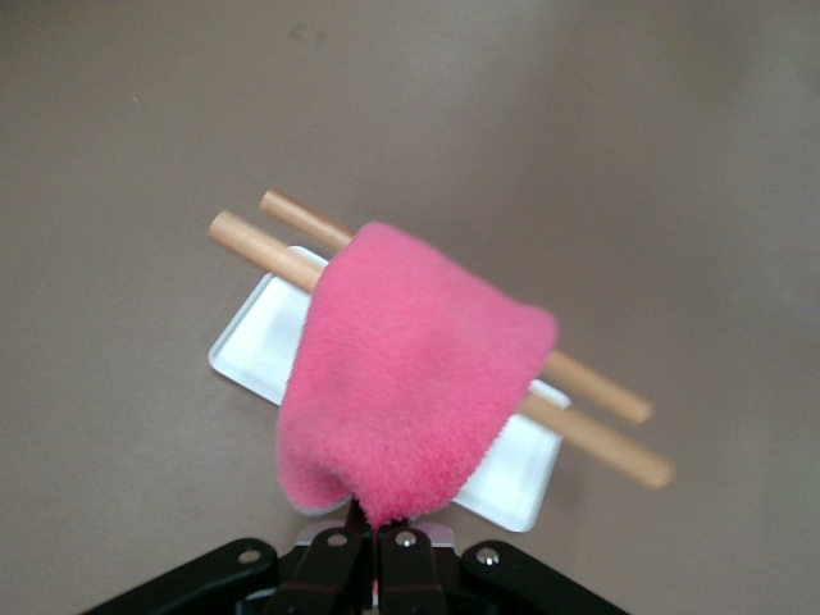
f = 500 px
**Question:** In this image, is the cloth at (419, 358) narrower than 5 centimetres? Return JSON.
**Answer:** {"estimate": false}

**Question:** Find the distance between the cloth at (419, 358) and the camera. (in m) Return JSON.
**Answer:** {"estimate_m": 0.162}

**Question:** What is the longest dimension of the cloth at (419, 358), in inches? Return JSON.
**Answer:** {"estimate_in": 3.9}

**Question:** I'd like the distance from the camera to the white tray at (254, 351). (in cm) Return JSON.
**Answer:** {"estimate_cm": 33.2}

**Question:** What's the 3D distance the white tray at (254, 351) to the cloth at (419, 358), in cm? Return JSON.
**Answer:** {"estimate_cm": 20.2}

